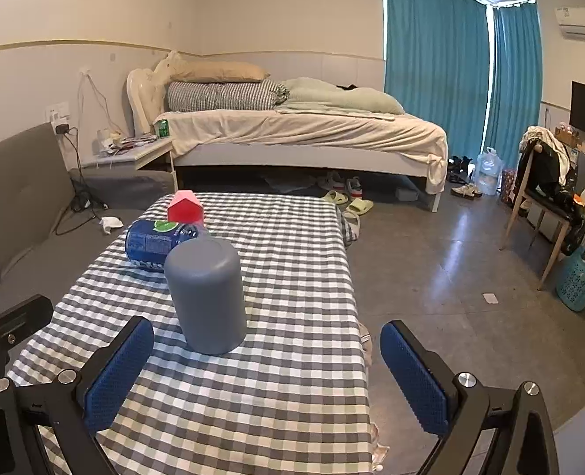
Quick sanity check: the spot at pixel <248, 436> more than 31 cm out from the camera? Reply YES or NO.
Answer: NO
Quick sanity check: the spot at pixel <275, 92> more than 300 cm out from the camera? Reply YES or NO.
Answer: NO
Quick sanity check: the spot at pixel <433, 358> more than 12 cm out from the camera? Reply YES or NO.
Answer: NO
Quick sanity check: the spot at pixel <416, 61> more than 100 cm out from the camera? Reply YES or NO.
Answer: YES
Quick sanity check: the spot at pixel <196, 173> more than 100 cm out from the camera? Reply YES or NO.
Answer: YES
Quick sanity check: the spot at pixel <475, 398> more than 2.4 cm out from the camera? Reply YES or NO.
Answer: YES
